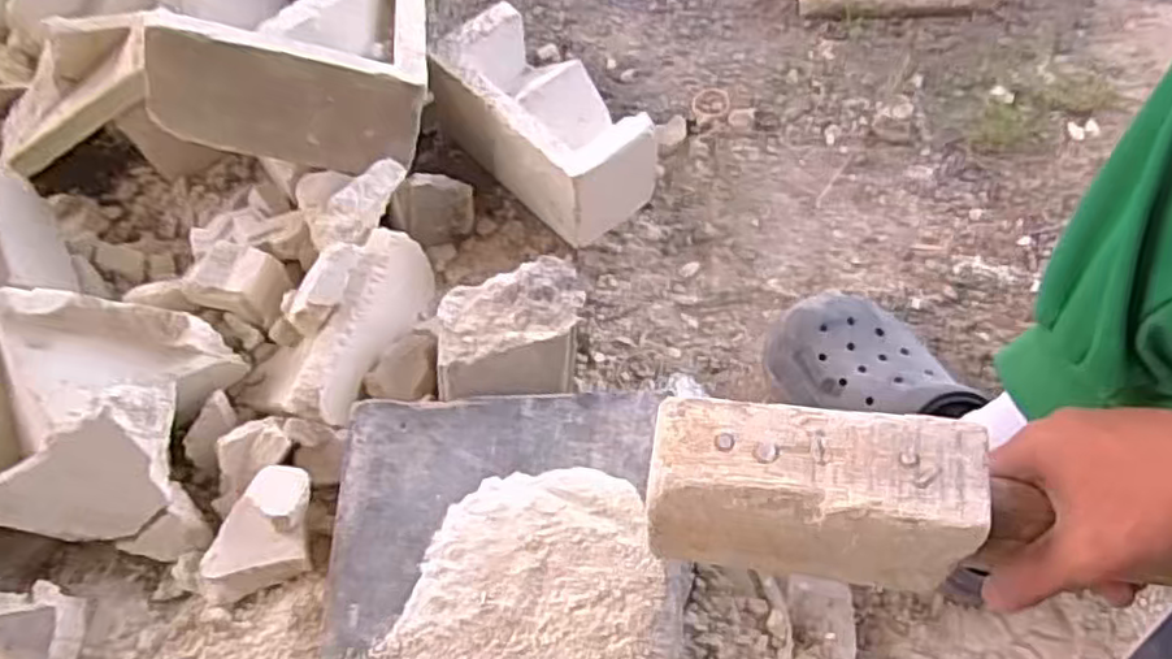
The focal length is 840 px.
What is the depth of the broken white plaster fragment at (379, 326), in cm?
68.3
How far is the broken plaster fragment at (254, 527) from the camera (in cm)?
60.3
